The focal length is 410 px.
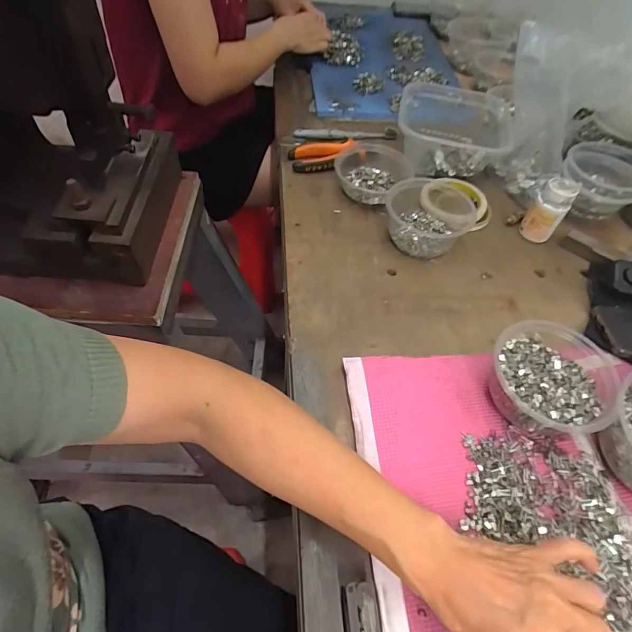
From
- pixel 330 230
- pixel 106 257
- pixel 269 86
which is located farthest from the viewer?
pixel 269 86

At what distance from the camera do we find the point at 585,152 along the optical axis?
24.40 inches

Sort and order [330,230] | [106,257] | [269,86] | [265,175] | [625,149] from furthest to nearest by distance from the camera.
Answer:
[269,86]
[265,175]
[625,149]
[330,230]
[106,257]

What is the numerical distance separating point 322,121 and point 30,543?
27.35 inches

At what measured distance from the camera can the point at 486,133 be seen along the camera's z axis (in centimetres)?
71.2

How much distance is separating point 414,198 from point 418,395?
30.2cm

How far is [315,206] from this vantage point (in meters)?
0.603

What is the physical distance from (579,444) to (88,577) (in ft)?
1.619

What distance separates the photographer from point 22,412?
0.730 feet

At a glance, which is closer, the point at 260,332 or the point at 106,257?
the point at 106,257

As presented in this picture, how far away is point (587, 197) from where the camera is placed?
615mm

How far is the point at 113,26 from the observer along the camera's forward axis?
0.662 meters

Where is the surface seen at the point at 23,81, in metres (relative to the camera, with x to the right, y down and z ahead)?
(-0.271, -0.218, 0.383)

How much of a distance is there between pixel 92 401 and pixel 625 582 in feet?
1.418

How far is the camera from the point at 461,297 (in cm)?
53.4

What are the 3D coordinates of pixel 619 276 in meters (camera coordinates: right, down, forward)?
(0.385, -0.051, 0.525)

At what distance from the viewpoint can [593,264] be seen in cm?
57.2

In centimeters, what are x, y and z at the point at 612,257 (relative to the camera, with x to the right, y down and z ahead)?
(40.0, -7.9, 55.7)

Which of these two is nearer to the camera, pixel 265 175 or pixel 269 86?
pixel 265 175

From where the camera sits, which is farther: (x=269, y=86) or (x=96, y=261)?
(x=269, y=86)

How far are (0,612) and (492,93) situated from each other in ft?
3.073

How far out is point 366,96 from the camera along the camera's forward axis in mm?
765

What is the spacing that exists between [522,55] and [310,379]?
0.550 m
